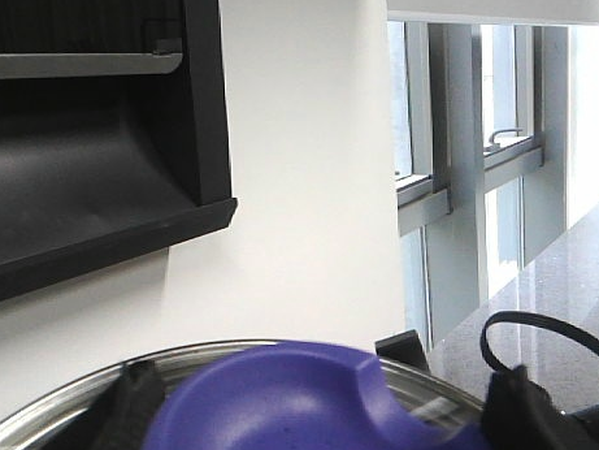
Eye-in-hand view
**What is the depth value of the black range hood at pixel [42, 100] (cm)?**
Approximately 42.9 cm

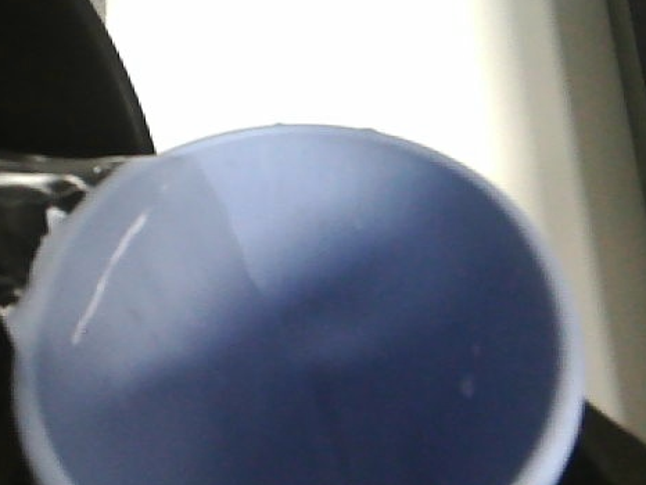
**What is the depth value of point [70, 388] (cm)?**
Approximately 10.1 cm

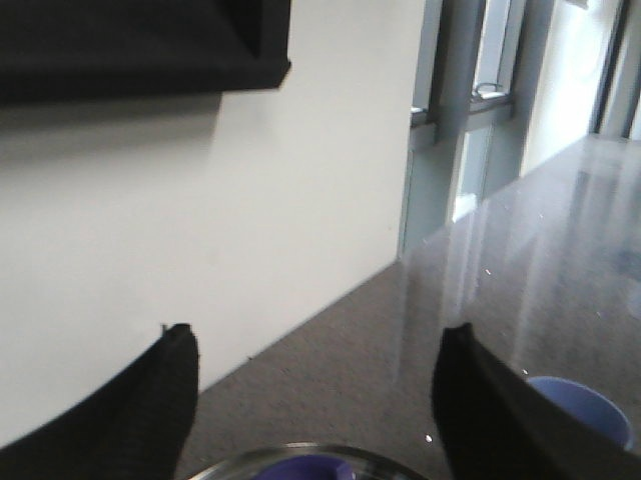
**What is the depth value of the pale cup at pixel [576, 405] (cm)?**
Approximately 39.7 cm

